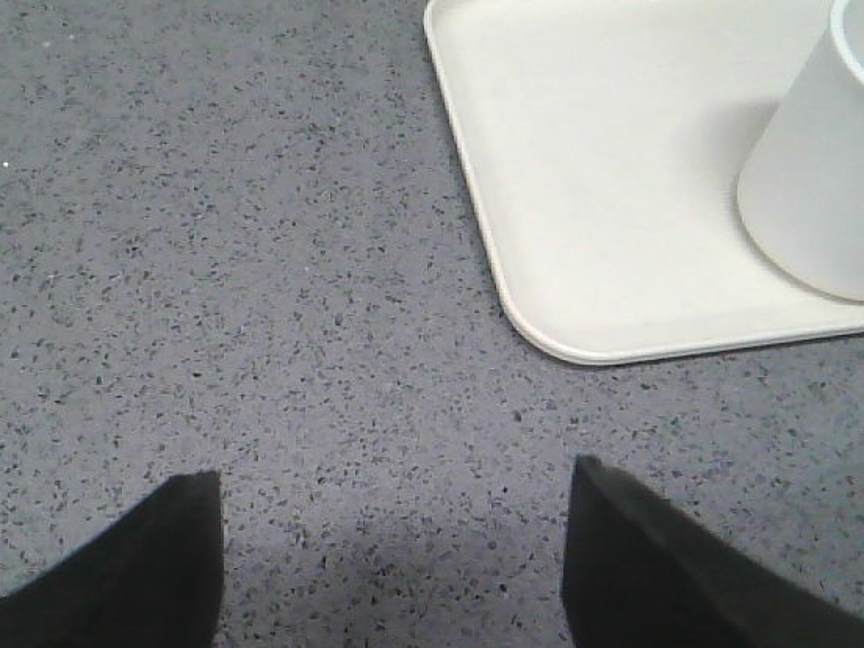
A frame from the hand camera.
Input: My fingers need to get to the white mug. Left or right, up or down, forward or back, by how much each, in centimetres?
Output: 14.9 cm to the right, 3.1 cm up and 17.3 cm forward
